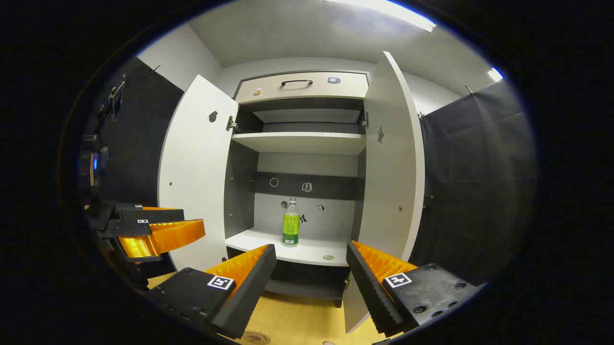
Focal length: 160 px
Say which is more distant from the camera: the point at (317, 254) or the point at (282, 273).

The point at (282, 273).

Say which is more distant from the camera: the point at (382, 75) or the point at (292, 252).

The point at (292, 252).

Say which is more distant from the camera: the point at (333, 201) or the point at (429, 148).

The point at (429, 148).

